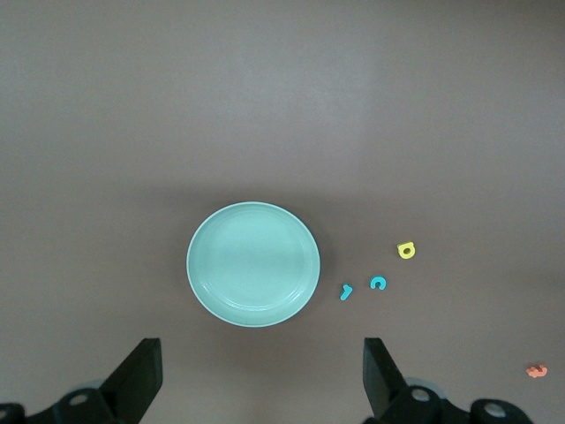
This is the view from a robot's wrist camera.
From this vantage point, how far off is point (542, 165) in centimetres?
50.9

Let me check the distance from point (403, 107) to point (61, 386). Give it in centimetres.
71.1

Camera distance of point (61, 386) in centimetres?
57.5

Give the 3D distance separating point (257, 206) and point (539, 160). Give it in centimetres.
42.7

